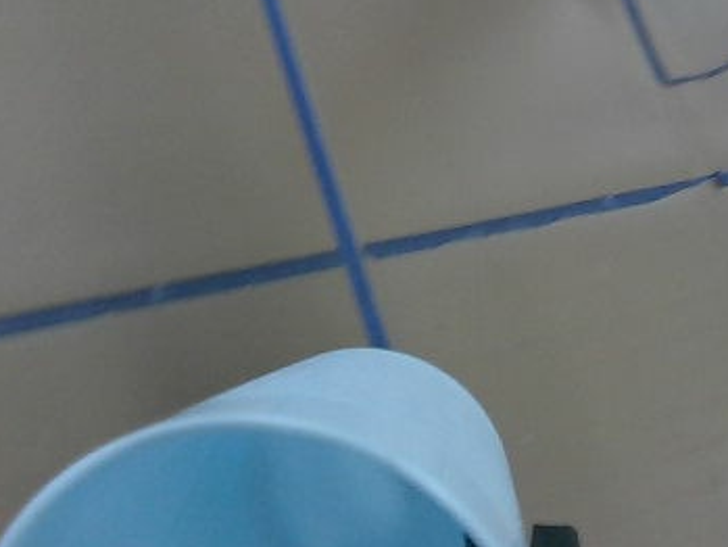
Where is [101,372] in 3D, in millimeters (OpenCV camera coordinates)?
(-116, 44, 447)

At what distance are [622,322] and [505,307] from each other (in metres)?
0.07

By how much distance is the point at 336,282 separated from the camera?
496mm

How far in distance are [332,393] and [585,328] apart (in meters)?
0.39

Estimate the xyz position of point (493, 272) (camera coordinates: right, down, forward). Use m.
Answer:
(0.070, -0.001, 0.523)

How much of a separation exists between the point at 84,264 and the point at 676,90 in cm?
38.8

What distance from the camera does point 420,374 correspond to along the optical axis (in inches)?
7.59

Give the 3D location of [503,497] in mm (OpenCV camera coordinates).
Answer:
(22, 36, 155)

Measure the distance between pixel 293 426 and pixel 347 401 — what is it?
0.02m

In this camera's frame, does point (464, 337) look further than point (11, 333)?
Yes

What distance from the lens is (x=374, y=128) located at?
1.778 feet

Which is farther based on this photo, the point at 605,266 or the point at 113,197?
the point at 605,266

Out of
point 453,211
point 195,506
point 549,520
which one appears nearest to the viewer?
point 195,506

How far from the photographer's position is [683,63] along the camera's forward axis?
63.3 centimetres

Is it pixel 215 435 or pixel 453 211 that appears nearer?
pixel 215 435

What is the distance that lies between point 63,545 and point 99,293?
314 millimetres

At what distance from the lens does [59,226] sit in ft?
1.54

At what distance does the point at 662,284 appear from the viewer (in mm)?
552

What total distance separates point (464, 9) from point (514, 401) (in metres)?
0.25

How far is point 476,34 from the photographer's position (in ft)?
1.94

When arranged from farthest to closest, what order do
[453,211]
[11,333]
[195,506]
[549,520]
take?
[453,211] > [549,520] > [11,333] > [195,506]

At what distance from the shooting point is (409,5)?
58.6cm

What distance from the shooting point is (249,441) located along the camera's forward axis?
20.2 centimetres
